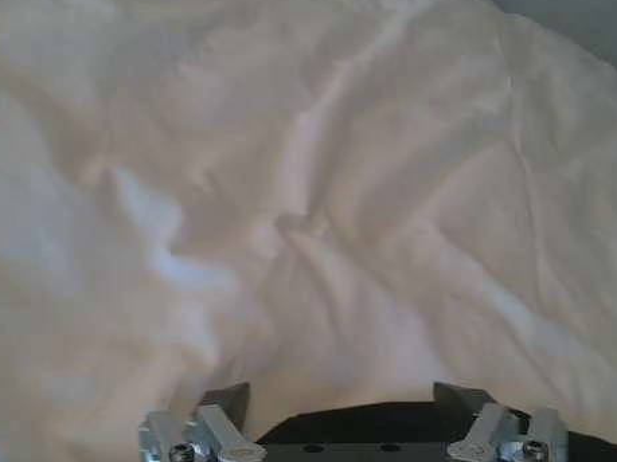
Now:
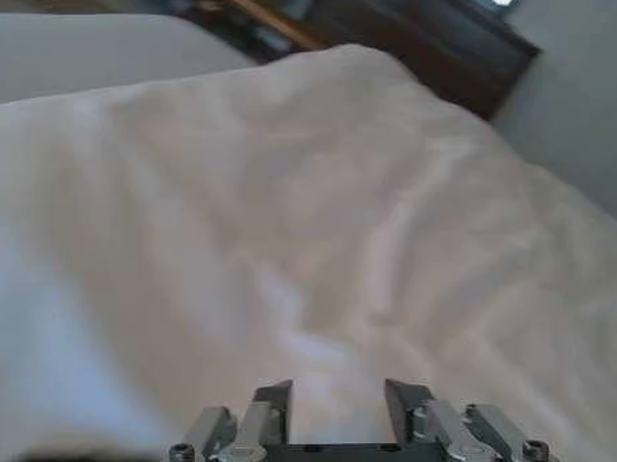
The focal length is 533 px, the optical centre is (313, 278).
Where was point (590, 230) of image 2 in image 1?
[577, 81]
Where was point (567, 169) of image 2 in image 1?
[560, 19]
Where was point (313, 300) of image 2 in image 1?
[200, 212]
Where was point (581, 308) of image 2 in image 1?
[559, 172]
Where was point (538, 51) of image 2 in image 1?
out of view
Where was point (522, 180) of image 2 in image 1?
[495, 33]
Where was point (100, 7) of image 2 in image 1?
out of view
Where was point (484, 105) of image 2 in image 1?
out of view
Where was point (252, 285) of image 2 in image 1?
[111, 206]
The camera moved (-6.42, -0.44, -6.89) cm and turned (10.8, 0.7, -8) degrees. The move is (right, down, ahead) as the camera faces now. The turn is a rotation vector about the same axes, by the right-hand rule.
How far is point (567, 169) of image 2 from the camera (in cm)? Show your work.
Match in image 1: (560, 19)
Lens distortion: small
Corrected for the turn = (560, 19) rotated by (-10.8, -0.7, 8) degrees = (562, 168)
Parallax in x = 562 − 567 = -5 px, too small to triangulate
Depth ≈ 318.7 cm
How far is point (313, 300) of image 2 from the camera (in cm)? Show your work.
Match in image 1: (200, 212)
Lens distortion: small
Corrected for the turn = (200, 212) rotated by (-10.8, -0.7, 8) degrees = (197, 297)
Parallax in x = 197 − 313 = -116 px
Pixels from centre = 197 − 313 = -116 px
Depth = (focal length × move right − pixels from centre × move ahead) / parallax = (533 × (-6.42) − (-116) × (-6.89)) / (-116) = (-3421.86 − 799.24) / (-116) = -4221.1 / (-116) = 36.4 cm
